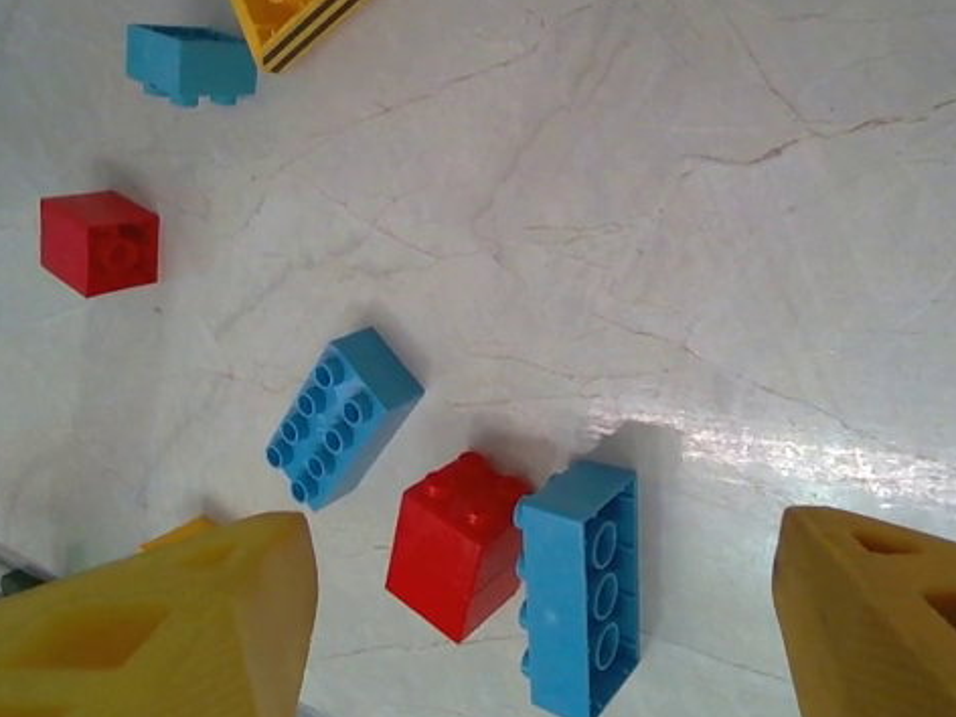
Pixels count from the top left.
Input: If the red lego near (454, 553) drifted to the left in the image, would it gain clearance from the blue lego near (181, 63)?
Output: no
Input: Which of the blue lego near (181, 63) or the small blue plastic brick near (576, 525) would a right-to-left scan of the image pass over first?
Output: the small blue plastic brick
